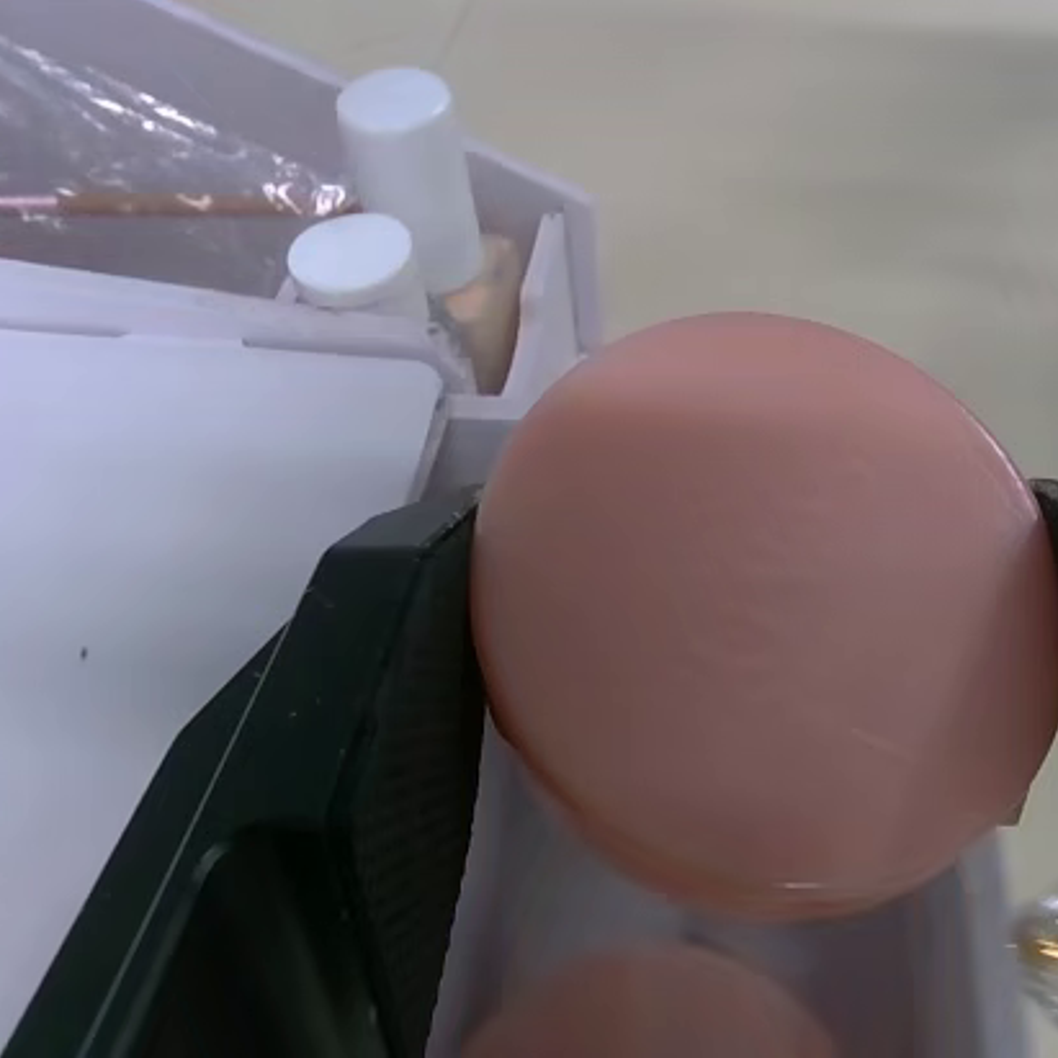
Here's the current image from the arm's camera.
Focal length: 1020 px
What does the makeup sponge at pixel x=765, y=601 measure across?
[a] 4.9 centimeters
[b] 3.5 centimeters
a
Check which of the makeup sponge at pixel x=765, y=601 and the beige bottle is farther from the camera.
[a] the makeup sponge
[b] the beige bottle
b
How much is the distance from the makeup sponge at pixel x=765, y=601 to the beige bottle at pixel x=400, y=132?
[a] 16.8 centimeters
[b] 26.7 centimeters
a
